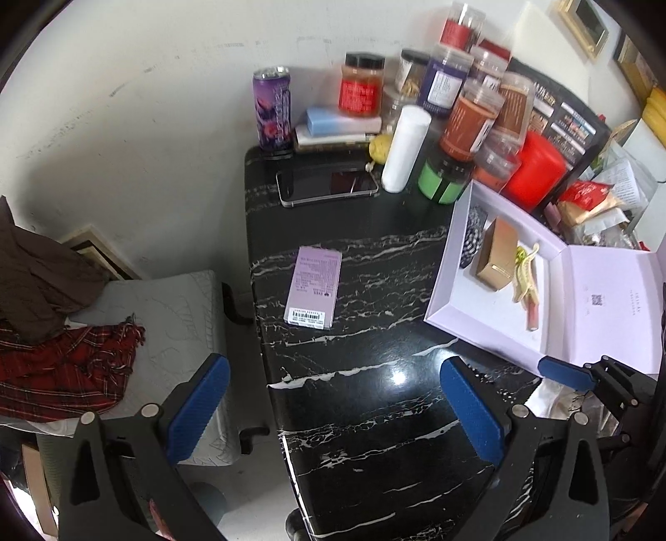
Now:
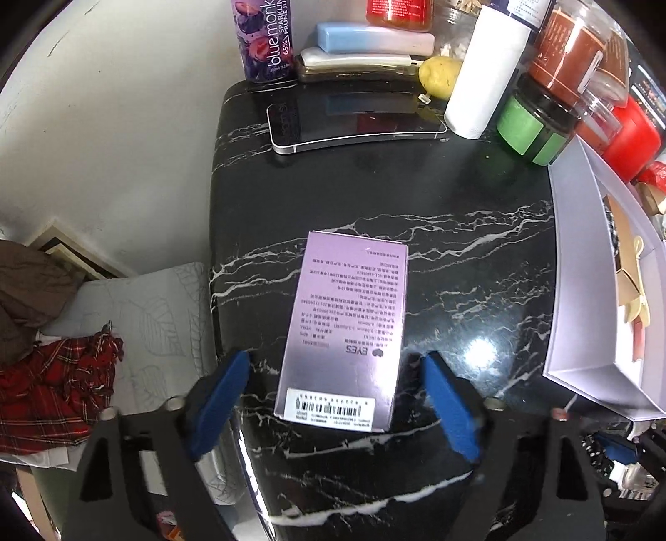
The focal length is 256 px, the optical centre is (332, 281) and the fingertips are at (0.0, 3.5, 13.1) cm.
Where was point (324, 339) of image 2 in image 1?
[305, 288]
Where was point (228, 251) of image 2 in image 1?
[260, 255]
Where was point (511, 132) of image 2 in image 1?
[424, 184]
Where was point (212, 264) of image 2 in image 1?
[251, 261]
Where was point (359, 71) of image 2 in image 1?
[332, 146]
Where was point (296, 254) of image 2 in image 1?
[293, 257]
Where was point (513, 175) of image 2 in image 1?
[420, 213]
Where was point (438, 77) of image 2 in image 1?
[378, 152]
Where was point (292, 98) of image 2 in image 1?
[290, 168]
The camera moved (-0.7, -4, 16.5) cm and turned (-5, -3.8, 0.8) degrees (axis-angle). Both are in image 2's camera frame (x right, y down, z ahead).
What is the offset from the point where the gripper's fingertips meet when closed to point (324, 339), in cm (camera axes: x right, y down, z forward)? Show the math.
Same point in image 1: (305, 288)
Lens distortion: small
Without the rotation = (305, 288) rotated by (5, 3.8, -0.8) degrees = (322, 266)
Parallax in y = 266 - 339 = -73 px
Pixels from centre = 266 - 281 = -15 px
Depth = (focal length * move down - pixels from centre * move ahead) / parallax = (256 * (-4) - (-15) * 16.5) / (-73) = (-1024 - (-247.5)) / (-73) = -776.5 / (-73) = 10.6 cm
Right of the camera = (x - centre x) * depth / focal length = (324 - 332) * 10.6 / 256 = -0.3 cm
Down from the camera = (y - centre y) * depth / focal length = (339 - 281) * 10.6 / 256 = 2.4 cm
Offset = (right, down, depth) - fingertips = (-0.3, 2.4, 10.6) - (0.0, 3.5, 13.1) = (-0.3, -1.1, -2.5) cm
Between the fingers? maybe
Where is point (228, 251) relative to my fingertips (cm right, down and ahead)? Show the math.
Same point in image 1: (260, 255)
Lens distortion: too large to triangulate
Estimated depth ~ 13.8 cm
Right of the camera ~ -6.0 cm
Down from the camera ~ -1.7 cm
Offset = (right, down, depth) - fingertips = (-6.0, -1.7, 13.8) - (0.0, 3.5, 13.1) = (-6.0, -5.2, 0.7) cm
Between the fingers? no
